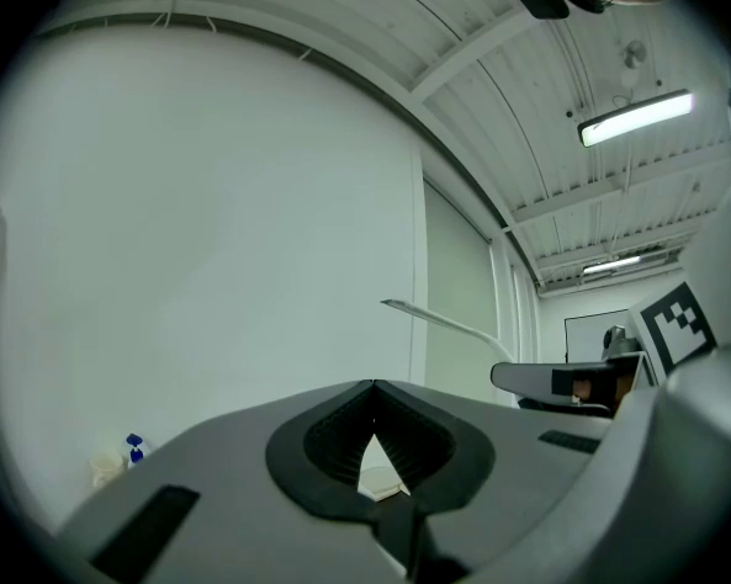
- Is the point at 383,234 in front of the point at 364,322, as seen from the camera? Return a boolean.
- false
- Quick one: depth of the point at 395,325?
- around 0.658 m
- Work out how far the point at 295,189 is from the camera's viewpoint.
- around 0.529 m
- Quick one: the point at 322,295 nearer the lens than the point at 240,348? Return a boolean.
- false
